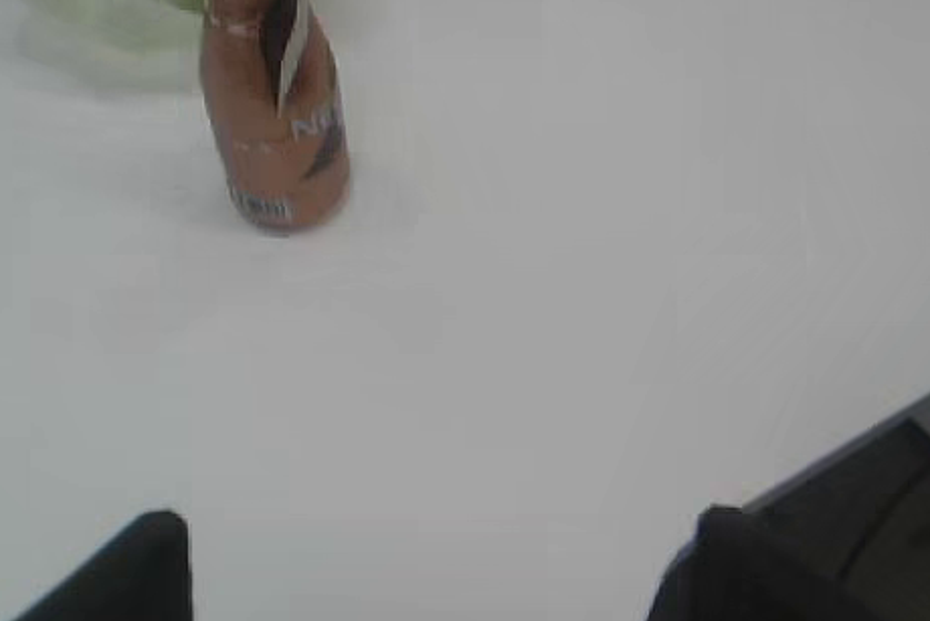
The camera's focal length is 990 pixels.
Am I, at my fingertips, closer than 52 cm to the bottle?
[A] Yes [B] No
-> A
